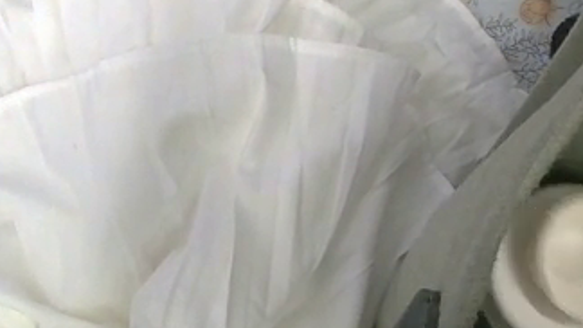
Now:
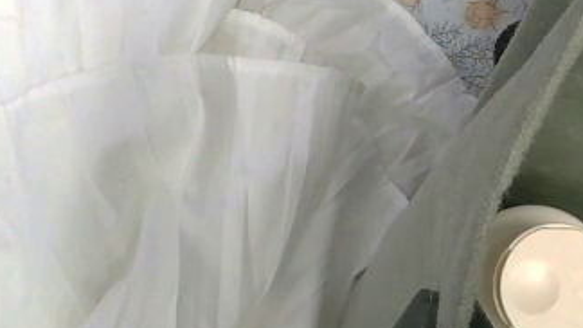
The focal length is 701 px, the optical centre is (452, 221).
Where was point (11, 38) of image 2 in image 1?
[84, 12]
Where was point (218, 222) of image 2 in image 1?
[273, 198]
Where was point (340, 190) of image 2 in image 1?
[392, 174]
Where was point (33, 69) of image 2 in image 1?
[103, 42]
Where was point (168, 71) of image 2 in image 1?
[232, 48]
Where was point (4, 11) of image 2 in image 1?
out of view
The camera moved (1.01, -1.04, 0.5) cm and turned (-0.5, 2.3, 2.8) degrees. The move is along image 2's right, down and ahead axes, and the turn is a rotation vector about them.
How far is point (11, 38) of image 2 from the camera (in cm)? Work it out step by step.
Match in image 1: (84, 12)
Lens distortion: too large to triangulate
Depth by eye ≈ 33.9 cm
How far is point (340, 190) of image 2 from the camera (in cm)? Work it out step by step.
Match in image 1: (392, 174)
Lens distortion: small
Without the rotation = (392, 174) rotated by (0.5, -2.3, -2.8) degrees = (361, 171)
Shift in x = 361 − 340 = 21 px
Pixels from centre = 361 − 452 = -91 px
Depth = (focal length × move right − pixels from centre × move ahead) / shift = (701 × 1.01 − (-91) × 0.5) / 21 = (708.01 − (-45.5)) / 21 = 753.51 / 21 = 35.9 cm
